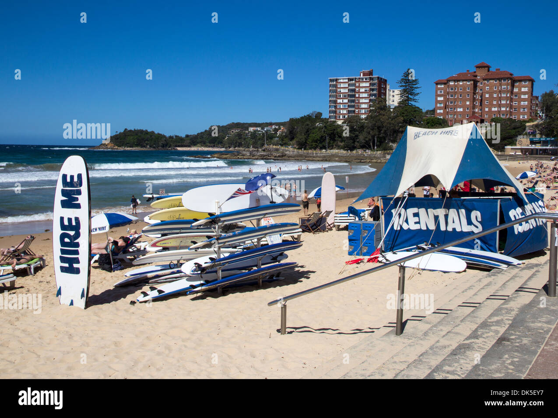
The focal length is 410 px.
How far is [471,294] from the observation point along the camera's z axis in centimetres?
664

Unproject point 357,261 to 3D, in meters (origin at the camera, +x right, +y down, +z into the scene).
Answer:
(1.96, 1.31, 10.23)

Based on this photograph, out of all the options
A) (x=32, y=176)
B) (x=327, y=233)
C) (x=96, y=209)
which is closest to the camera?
(x=327, y=233)

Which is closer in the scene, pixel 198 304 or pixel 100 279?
pixel 198 304

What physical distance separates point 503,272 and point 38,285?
9.84 m

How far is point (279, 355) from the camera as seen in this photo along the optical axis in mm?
5246

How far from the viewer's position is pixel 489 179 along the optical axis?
959cm

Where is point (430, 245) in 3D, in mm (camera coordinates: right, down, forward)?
(3887, 927, 10513)

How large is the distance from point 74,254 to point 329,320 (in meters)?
4.81

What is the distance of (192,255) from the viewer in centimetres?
956

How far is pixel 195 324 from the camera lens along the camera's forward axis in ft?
22.0

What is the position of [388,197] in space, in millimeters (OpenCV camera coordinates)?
(2981, -316, 11166)

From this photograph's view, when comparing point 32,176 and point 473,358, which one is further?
point 32,176

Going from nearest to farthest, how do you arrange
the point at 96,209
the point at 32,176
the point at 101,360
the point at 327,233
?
1. the point at 101,360
2. the point at 327,233
3. the point at 96,209
4. the point at 32,176

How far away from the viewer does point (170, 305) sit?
25.6 ft

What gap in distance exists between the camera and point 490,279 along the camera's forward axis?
24.6 feet

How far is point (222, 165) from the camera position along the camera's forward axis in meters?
70.9

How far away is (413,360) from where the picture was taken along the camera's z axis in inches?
166

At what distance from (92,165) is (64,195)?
64.4 m

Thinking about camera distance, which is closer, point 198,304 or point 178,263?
point 198,304

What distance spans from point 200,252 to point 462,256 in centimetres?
619

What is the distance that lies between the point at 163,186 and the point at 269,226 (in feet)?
96.1

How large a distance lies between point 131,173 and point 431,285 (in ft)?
158
